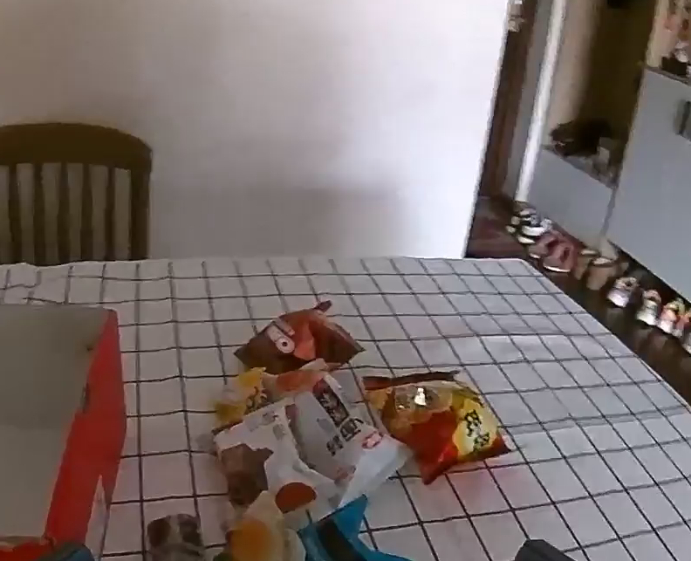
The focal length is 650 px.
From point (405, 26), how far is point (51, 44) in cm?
70.3

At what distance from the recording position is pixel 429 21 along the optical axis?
130.9cm

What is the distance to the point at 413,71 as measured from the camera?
135.3 centimetres

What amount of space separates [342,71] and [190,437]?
101.2 centimetres

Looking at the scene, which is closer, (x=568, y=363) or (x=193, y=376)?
(x=193, y=376)

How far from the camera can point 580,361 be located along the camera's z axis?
2.139 feet

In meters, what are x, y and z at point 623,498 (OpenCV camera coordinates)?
(0.226, 0.166, 0.469)

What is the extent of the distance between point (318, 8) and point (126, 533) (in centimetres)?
111.4

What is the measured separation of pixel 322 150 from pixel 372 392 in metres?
0.990

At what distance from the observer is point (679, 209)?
230.4 centimetres

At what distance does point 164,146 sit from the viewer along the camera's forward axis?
1271 millimetres

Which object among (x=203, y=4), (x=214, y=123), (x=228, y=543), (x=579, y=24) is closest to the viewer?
(x=228, y=543)

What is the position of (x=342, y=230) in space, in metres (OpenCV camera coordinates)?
(-0.007, -0.114, 1.487)

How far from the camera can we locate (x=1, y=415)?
44.3 centimetres

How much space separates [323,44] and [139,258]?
0.562 m

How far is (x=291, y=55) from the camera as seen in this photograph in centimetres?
126.4

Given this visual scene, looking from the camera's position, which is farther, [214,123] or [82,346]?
[214,123]

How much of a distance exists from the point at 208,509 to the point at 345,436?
0.353 feet

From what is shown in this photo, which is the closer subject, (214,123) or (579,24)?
(214,123)

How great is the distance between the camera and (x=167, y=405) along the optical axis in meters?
0.500

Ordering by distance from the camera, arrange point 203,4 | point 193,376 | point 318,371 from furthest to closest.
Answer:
point 203,4, point 193,376, point 318,371

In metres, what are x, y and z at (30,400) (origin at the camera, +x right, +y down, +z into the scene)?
(-0.236, 0.084, 0.443)

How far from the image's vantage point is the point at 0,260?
121.7cm
